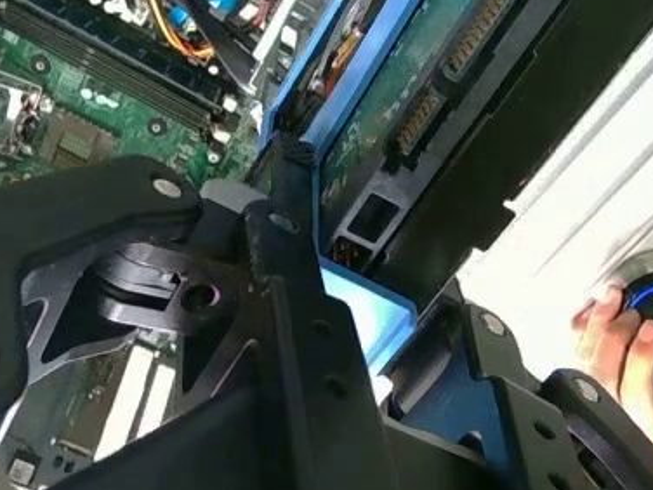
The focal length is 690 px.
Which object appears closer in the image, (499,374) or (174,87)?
(499,374)

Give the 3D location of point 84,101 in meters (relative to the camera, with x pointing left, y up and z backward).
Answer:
(0.145, 0.086, -0.406)

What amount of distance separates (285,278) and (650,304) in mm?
421

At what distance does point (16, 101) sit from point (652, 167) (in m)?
0.40

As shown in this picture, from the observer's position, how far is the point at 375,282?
13.3 centimetres

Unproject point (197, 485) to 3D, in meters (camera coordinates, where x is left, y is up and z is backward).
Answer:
(0.013, -0.024, -0.068)

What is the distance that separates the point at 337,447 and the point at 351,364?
16mm

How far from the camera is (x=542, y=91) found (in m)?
0.12

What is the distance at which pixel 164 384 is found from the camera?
1.615 ft

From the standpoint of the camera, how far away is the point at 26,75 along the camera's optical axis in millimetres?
397

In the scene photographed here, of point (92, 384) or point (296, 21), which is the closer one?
point (296, 21)

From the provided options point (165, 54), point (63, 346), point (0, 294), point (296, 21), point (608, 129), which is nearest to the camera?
point (0, 294)

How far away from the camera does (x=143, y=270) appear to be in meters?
0.11

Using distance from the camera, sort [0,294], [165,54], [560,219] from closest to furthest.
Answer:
1. [0,294]
2. [165,54]
3. [560,219]

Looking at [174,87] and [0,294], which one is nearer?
[0,294]

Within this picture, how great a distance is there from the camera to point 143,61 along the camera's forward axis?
0.38 metres

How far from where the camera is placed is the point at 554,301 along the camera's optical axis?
0.51 metres

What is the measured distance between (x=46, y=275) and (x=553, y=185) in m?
0.42

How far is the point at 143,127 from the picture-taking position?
16.36 inches

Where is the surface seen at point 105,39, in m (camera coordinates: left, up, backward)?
(0.119, 0.111, -0.366)

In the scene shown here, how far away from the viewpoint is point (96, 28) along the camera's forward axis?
36.6 centimetres

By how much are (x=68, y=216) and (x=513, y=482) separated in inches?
2.61

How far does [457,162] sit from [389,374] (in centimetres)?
4.3
